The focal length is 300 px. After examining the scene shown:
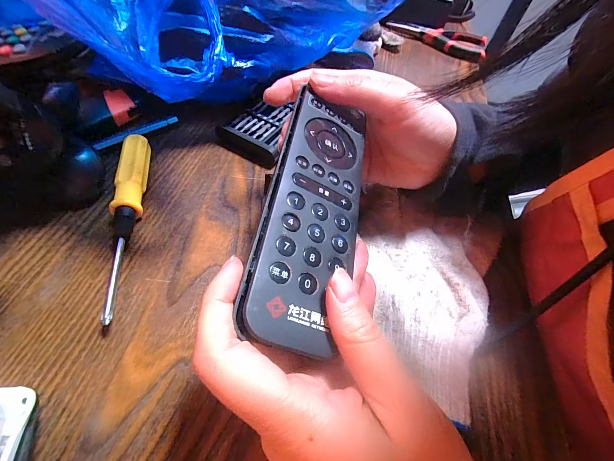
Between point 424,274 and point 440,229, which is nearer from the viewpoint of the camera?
point 424,274

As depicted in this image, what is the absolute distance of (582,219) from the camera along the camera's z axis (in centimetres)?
17.4

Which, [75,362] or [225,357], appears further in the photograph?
[75,362]

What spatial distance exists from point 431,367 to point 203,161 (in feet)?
0.77

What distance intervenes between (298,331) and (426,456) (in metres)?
0.05

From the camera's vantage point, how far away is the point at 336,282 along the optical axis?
0.12 m

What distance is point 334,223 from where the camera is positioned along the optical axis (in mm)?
142

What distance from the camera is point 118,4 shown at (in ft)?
0.54

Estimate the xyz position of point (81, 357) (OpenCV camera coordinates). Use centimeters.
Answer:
(-12.4, 7.0, 16.4)

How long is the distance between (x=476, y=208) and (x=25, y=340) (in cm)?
30.5

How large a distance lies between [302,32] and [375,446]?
30.0 centimetres

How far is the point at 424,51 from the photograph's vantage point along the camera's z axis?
45.6 centimetres

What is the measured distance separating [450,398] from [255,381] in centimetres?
12.3

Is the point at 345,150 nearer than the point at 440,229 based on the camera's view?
Yes

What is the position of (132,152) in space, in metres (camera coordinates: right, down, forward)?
(-0.136, -0.060, 0.233)

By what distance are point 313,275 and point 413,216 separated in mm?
145

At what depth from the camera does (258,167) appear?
0.881 feet

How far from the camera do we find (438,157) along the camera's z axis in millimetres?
191

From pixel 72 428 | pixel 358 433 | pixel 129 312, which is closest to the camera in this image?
pixel 358 433

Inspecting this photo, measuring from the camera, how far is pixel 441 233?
23.3cm

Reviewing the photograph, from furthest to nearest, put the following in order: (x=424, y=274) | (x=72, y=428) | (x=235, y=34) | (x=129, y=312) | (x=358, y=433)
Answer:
(x=235, y=34) → (x=424, y=274) → (x=129, y=312) → (x=72, y=428) → (x=358, y=433)

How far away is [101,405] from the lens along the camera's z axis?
6.01 inches

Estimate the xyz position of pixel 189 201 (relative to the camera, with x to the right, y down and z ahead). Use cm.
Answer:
(-9.3, -2.3, 23.7)
